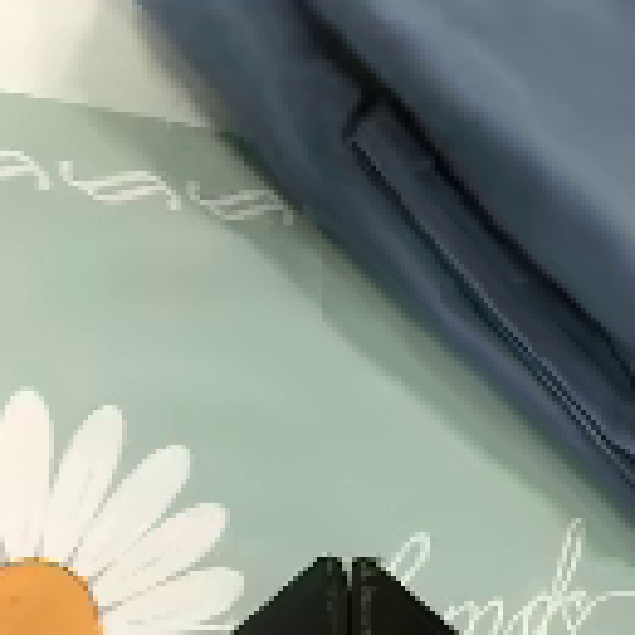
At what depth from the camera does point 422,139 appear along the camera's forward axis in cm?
34.5

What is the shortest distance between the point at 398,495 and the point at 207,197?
0.334 feet

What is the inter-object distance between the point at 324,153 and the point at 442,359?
0.071 metres

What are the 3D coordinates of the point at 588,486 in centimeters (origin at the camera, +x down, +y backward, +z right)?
(5.6, -38.2, 9.0)

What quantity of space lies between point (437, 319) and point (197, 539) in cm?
10.1

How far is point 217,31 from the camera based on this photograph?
0.320m

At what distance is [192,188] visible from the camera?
1.033 ft

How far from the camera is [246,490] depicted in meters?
0.315

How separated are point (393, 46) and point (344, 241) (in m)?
0.055

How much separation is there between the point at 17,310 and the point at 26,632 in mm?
78

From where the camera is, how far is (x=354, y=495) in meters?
0.333

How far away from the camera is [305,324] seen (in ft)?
1.082

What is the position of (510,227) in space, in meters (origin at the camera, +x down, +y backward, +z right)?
(-0.027, -0.354, 0.058)

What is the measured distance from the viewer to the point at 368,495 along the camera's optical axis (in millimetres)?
336

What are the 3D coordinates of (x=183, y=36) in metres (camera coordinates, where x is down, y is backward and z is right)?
(-0.073, -0.316, -0.035)

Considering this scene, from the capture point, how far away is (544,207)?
1.131ft

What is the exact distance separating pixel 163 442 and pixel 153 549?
28 mm

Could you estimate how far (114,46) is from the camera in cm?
30.6
